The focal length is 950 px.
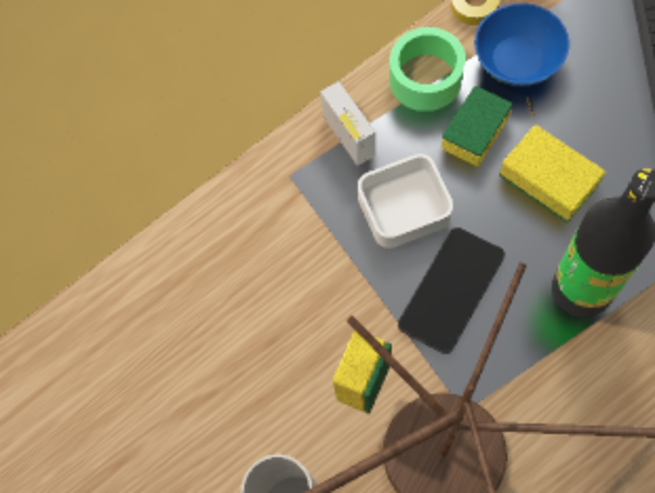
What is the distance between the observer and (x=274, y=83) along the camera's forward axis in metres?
2.243

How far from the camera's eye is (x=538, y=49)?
4.340 ft

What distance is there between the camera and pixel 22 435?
1.164 metres

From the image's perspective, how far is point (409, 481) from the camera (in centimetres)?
110.6

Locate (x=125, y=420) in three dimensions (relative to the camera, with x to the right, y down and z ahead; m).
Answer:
(-0.252, 0.217, 1.165)

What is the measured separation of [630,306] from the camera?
1.189 m

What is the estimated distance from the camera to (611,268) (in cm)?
102.7

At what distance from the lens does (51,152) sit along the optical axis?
2206 millimetres

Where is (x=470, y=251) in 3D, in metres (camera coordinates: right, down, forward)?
(0.180, 0.008, 1.215)

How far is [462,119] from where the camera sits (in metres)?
1.255
